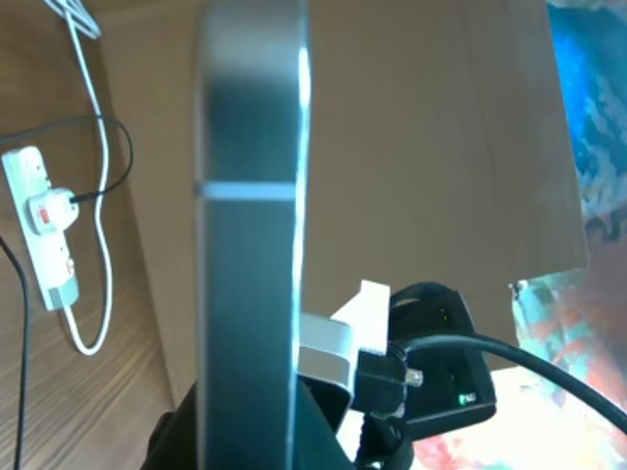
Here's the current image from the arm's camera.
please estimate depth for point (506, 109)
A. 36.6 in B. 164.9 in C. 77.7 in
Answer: A
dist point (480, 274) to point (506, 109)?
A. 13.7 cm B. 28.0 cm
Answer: B
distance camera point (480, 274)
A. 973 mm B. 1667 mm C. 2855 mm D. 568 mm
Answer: A
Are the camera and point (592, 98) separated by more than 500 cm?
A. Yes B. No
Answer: B
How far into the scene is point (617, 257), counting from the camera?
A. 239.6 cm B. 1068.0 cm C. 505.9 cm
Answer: A
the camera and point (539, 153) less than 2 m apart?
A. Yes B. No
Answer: A
